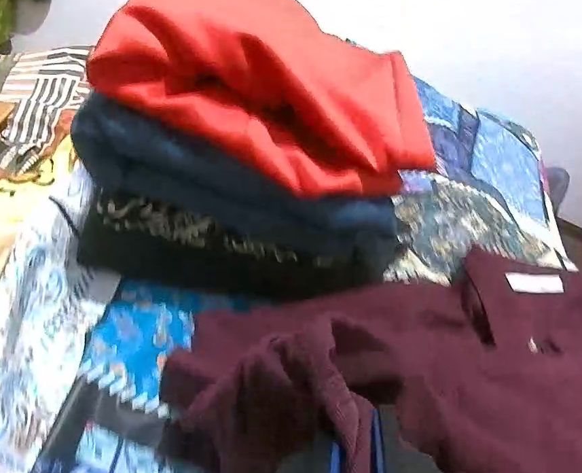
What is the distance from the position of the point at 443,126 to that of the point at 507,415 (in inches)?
21.82

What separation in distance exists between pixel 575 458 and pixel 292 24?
15.21 inches

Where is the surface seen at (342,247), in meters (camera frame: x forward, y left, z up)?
(0.326, -0.040, -0.009)

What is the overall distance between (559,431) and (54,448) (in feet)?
1.207

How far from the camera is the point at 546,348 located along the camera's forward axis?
32.5 centimetres

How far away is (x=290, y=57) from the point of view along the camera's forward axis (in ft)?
0.767

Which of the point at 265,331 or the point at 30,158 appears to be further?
the point at 30,158

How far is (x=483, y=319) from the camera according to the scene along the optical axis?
12.87 inches

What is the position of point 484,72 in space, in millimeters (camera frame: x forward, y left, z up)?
(1385, -692, 655)

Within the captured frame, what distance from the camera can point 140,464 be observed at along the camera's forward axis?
0.800 ft

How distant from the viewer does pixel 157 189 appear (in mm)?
274

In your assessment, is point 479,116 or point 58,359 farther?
point 479,116

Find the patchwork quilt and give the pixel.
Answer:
(37, 393)

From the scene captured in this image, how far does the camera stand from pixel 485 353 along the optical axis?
1.020ft

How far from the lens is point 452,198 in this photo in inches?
17.56

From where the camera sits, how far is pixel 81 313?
30.7 centimetres

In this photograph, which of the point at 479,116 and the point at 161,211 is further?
the point at 479,116

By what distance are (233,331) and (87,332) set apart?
0.117 meters
